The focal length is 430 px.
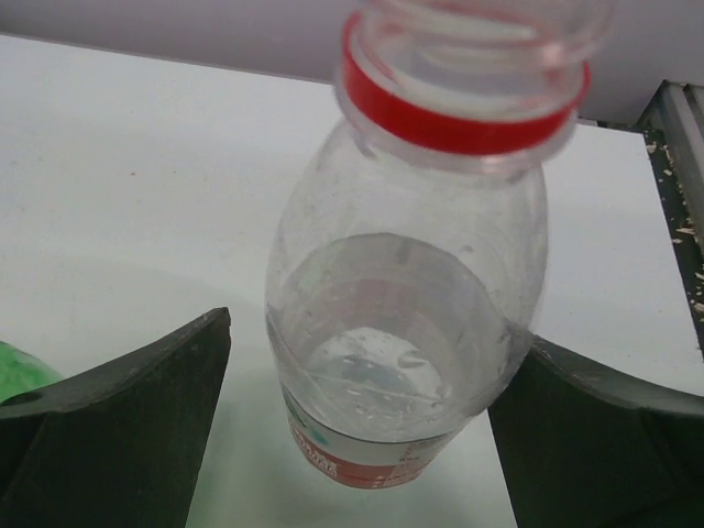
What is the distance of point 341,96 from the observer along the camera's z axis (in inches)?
13.42

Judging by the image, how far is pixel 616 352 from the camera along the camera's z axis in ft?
0.688

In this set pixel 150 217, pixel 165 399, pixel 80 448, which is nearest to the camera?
pixel 80 448

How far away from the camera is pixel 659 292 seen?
0.232 metres

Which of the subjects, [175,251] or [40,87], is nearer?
[175,251]

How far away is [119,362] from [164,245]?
160 mm

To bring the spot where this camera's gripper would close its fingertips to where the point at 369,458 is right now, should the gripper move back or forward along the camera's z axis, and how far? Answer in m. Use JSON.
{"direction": "back", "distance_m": 0.039}

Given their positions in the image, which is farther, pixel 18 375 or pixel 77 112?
pixel 77 112

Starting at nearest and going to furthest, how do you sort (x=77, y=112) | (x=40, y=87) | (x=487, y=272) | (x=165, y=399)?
(x=165, y=399), (x=487, y=272), (x=77, y=112), (x=40, y=87)

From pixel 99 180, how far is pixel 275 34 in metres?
0.236

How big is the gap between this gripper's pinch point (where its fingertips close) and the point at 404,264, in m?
0.091

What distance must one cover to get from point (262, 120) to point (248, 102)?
2.8cm

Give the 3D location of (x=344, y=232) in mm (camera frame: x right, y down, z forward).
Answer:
(-6, -20, 252)

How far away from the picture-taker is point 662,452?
0.061 m

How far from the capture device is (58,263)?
23.6 cm

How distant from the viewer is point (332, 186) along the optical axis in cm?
27.9

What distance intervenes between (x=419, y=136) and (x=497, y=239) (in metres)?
0.102

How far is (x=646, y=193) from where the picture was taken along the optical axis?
11.05 inches

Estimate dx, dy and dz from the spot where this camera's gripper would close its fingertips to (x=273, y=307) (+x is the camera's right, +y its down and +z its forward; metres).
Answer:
(-0.040, 0.002, 0.067)

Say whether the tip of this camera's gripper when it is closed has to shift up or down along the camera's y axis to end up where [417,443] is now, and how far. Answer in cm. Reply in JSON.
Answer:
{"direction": "down", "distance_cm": 2.6}

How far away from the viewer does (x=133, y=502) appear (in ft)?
0.292

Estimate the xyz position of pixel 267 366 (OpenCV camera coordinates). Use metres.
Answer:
(-0.041, 0.047, 0.201)

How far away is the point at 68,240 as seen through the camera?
246mm

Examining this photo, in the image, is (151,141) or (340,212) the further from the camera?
(151,141)

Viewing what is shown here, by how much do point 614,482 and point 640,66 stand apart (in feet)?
1.337

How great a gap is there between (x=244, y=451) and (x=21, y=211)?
8.21 inches

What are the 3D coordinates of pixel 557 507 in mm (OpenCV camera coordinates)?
(43, 52, 92)
